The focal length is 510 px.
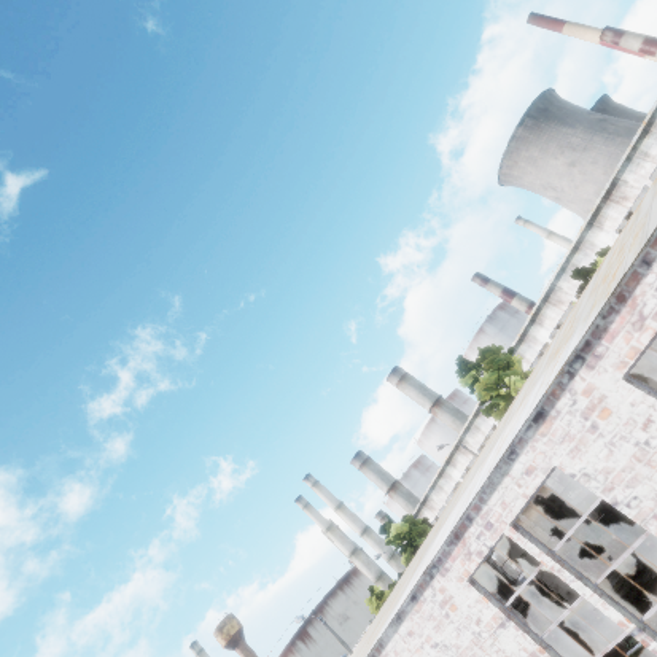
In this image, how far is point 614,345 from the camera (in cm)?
790

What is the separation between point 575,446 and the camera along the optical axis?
879 cm

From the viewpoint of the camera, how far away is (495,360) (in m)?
27.6

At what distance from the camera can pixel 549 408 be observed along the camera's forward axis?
8.84 m

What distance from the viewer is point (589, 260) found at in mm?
39085

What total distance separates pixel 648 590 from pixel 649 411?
37.0 feet

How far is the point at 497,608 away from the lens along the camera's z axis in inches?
430

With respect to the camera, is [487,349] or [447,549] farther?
[487,349]

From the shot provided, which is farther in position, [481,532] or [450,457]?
[450,457]

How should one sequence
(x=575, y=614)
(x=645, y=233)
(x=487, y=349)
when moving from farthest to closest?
(x=487, y=349), (x=575, y=614), (x=645, y=233)

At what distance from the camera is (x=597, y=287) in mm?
10269

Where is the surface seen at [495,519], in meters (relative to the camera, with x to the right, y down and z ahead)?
(3.18, 3.60, 10.25)

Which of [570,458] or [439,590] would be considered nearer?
[570,458]

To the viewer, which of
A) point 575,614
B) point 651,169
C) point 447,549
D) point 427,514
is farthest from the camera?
point 427,514

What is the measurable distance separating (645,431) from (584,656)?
12.5 metres

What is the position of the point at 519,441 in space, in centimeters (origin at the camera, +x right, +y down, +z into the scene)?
(336, 195, 939)

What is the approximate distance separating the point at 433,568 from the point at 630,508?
15.2 feet

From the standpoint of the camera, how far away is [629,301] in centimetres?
757

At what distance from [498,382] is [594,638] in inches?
459

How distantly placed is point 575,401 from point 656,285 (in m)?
2.24

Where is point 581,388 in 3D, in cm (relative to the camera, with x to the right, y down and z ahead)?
(401, 91, 842)

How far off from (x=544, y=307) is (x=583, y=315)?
35024 mm

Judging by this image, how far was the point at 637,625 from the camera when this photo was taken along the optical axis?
9.21 meters
